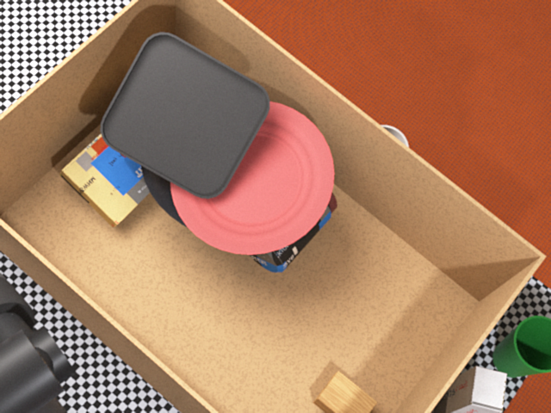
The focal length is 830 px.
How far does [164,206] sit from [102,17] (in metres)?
0.403

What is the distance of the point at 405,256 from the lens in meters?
1.210

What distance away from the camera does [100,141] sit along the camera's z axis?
1.151 m

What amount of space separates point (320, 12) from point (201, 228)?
1366mm

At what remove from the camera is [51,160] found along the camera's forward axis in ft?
3.856

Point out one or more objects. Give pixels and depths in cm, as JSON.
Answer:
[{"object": "plate", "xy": [267, 189], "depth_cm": 107.3}, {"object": "box", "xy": [474, 392], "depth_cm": 97.1}]

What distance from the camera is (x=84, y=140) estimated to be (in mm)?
1218

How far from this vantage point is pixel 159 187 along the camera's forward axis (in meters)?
1.075

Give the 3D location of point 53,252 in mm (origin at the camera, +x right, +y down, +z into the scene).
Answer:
(-308, 64, 1153)

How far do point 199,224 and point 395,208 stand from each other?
28.7 centimetres

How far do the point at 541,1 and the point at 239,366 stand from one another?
169.5 cm

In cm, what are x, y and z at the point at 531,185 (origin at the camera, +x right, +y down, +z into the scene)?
(66.7, -5.5, 216.1)

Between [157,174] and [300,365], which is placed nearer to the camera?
[157,174]

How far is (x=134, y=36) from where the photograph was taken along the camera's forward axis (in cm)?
112.4

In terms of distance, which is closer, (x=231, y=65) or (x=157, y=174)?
(x=157, y=174)

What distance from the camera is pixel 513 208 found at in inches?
83.91

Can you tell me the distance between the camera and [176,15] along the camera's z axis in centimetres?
118.6

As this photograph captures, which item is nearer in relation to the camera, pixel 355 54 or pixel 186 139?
pixel 186 139
